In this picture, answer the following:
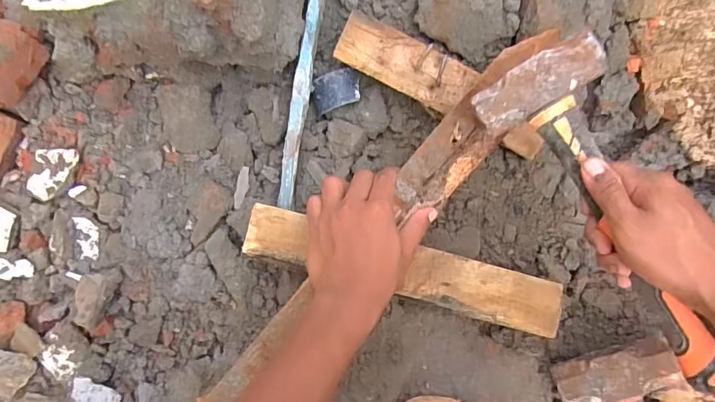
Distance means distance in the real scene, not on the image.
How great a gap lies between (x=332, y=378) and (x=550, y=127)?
0.252 m

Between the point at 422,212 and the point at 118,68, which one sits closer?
the point at 422,212

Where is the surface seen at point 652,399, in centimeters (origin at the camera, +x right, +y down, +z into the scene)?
(30.7, 20.7, 49.4)

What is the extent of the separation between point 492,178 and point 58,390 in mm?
548

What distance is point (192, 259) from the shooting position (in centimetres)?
52.0

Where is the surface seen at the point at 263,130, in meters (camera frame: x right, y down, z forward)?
(-0.108, -0.081, 0.542)

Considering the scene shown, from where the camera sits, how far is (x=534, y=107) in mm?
368

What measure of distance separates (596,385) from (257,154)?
1.413ft

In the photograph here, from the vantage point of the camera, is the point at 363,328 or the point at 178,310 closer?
the point at 363,328

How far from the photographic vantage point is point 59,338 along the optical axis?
0.521 meters

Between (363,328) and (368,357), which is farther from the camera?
(368,357)

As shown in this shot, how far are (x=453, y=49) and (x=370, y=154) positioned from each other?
0.155 meters

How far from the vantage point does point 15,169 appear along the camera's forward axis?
0.537 meters

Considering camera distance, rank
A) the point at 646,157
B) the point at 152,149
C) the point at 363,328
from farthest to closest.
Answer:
the point at 152,149
the point at 646,157
the point at 363,328

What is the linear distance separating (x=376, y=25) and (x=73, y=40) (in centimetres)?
30.1

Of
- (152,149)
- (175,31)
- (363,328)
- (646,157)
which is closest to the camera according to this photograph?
(363,328)

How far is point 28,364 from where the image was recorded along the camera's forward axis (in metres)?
0.513

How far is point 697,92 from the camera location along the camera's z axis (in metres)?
0.503

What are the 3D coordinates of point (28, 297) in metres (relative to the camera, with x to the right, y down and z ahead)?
(-0.358, 0.105, 0.516)

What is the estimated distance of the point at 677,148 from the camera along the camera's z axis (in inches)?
19.54

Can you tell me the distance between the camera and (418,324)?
0.513 metres

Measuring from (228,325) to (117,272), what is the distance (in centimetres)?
13.8

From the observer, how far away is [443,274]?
481 mm
